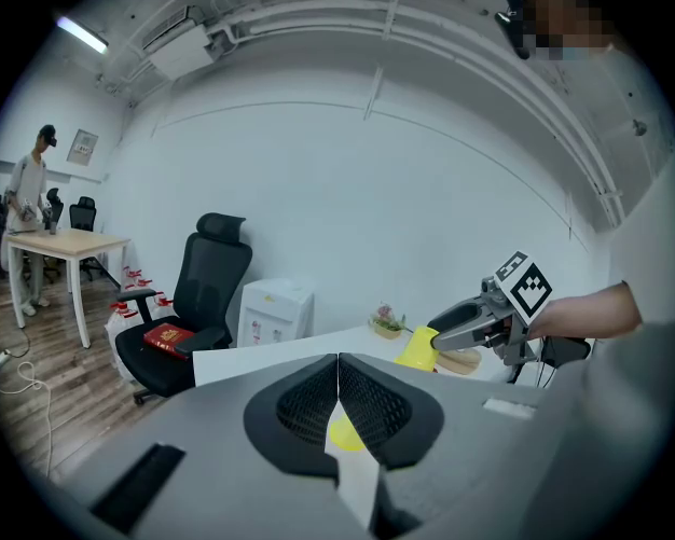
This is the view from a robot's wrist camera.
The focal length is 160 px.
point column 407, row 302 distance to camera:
98 cm
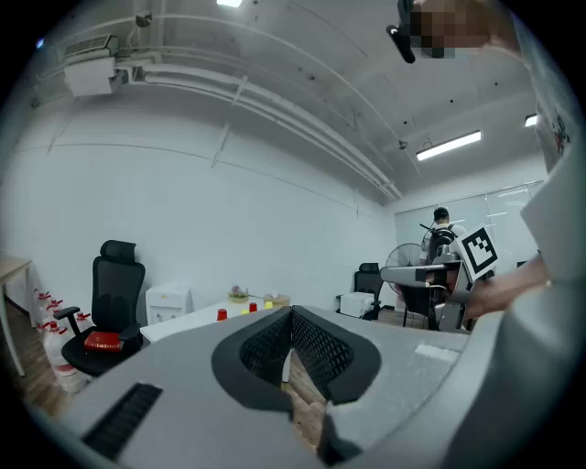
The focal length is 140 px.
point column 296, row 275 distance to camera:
168 cm
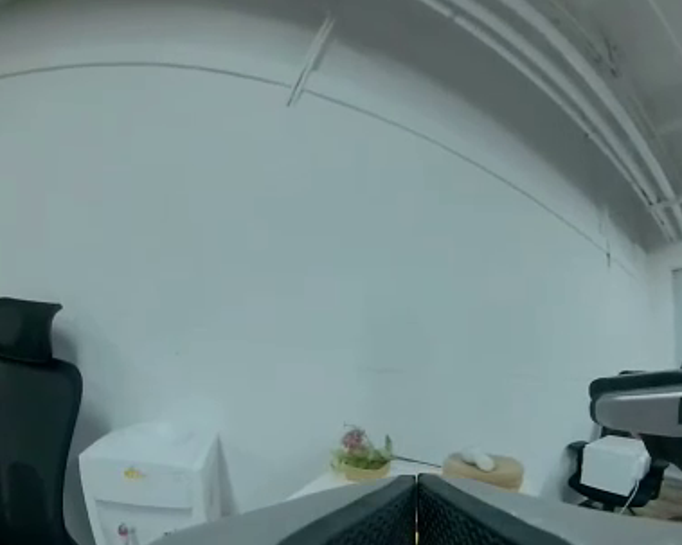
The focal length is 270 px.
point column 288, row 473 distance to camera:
78 cm
